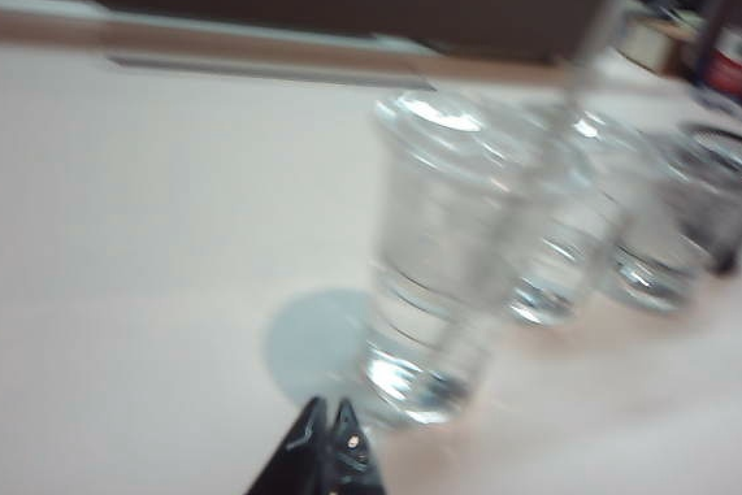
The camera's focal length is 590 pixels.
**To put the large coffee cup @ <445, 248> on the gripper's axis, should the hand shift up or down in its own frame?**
down

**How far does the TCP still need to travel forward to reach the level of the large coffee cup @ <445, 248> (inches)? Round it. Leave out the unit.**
6

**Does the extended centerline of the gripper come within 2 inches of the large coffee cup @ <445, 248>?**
nope

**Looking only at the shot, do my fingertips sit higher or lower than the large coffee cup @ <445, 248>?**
lower

